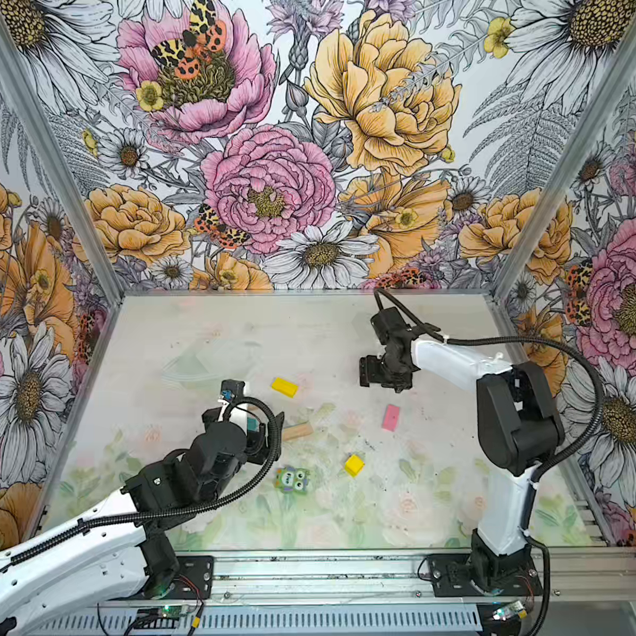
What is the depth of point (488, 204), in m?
1.05
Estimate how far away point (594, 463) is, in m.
0.90
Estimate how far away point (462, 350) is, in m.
0.64
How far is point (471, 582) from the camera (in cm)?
73.7
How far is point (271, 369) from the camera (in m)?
1.06
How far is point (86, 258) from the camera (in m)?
1.11
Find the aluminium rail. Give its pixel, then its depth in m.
(239, 576), 0.769 m
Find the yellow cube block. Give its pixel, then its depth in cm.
(354, 465), 87.6 cm
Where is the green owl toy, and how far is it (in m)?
(289, 479), 0.860 m
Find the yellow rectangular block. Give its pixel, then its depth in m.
(286, 388), 1.021 m
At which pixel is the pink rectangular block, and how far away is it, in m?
(390, 420), 0.964 m
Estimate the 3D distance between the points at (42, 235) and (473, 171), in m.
1.03
